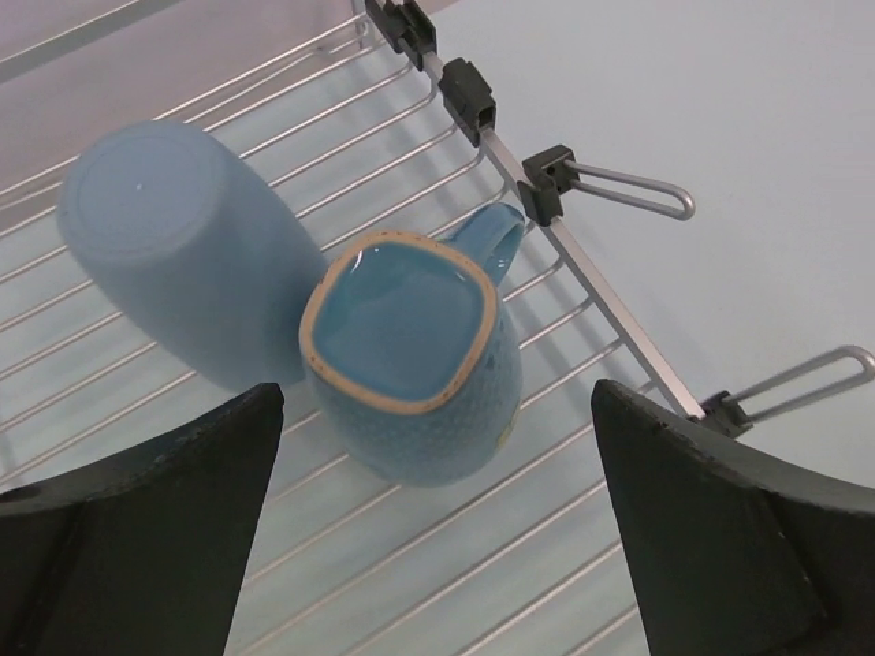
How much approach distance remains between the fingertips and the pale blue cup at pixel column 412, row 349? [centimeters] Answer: 0.6
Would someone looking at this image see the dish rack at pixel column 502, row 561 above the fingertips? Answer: no
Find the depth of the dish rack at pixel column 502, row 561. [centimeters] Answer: 26.4
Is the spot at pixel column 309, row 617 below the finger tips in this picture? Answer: yes
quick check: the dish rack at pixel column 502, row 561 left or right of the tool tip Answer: right
